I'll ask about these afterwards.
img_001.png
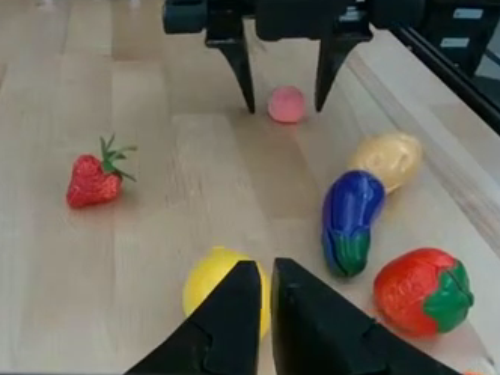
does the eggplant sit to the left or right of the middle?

right

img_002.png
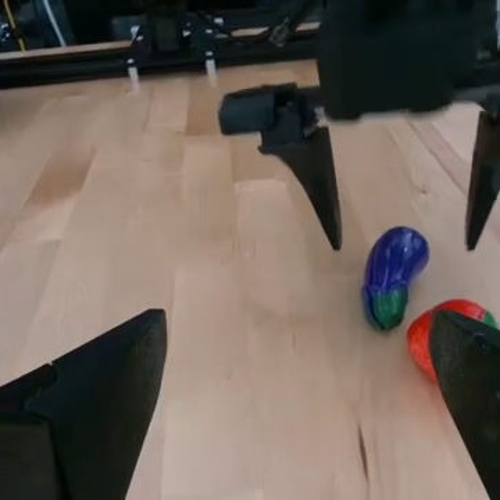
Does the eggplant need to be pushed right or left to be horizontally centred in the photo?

left

